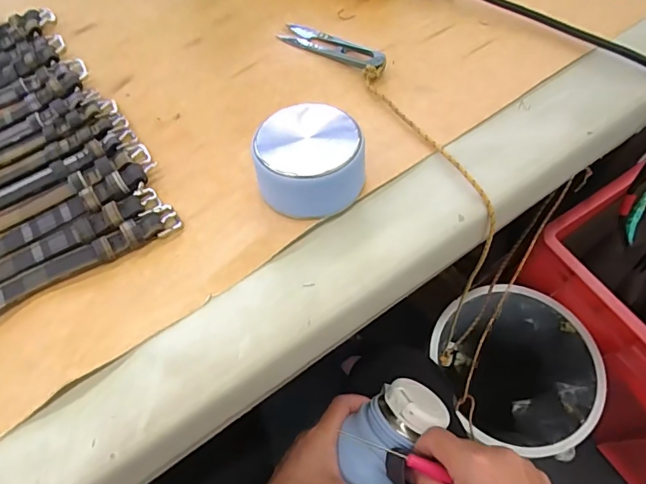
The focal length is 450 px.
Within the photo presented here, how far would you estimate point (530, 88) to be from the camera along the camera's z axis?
1.149ft

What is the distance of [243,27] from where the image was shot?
0.41 metres

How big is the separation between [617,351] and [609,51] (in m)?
0.49

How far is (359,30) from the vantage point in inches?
15.45

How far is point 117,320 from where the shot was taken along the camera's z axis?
11.02 inches

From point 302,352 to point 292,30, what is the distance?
277 millimetres

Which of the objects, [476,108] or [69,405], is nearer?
[69,405]

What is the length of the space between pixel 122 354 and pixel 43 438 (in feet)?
0.19

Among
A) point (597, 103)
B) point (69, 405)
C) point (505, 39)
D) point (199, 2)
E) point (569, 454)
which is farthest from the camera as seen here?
point (569, 454)

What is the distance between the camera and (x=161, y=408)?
0.25 meters

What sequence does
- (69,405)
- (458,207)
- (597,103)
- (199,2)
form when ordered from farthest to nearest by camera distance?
(199,2) → (597,103) → (458,207) → (69,405)

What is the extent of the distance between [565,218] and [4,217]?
71.9 cm

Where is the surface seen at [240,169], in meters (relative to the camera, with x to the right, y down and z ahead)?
(-0.060, -0.053, 0.328)

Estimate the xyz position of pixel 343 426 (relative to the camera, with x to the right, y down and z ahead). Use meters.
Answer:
(0.018, 0.157, 0.385)

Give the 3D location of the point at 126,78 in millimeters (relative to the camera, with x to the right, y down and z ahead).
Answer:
(-167, -139, 385)

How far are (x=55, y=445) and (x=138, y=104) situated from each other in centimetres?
25.4

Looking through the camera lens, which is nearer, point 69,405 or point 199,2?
point 69,405

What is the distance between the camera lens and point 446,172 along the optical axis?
12.42 inches

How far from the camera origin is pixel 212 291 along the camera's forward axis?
0.29 m

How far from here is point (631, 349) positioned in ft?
2.16

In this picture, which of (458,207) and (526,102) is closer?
(458,207)

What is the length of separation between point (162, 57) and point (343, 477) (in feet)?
1.26

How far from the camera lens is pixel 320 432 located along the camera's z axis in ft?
1.25
